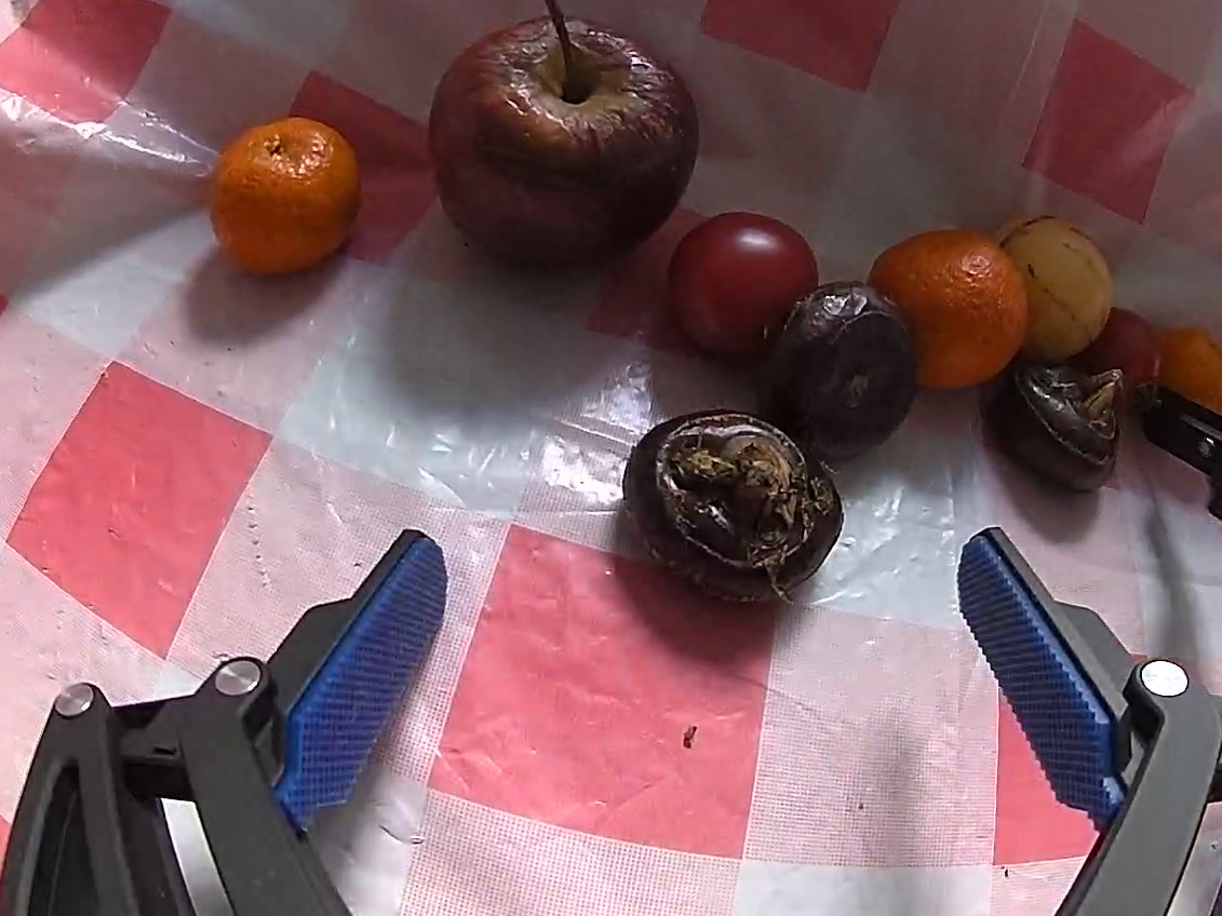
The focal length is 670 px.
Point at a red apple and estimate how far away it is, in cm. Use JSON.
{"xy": [566, 137], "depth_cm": 13.3}
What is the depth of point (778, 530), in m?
0.122
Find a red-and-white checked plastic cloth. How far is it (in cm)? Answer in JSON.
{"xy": [644, 815], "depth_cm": 9.8}
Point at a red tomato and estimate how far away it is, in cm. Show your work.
Location: (740, 273)
Endpoints: (688, 337), (782, 222)
Size in pixels = √((782 − 688)² + (337 − 222)²) = 149 px
Physical size ≈ 3.6 cm
Distance = focal length × physical size ÷ size in pixels = 670 × 3.6 ÷ 149 = 16.2 cm
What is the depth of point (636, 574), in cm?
13.0
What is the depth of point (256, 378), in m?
0.131
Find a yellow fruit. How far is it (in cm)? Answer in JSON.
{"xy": [1070, 288], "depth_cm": 17.5}
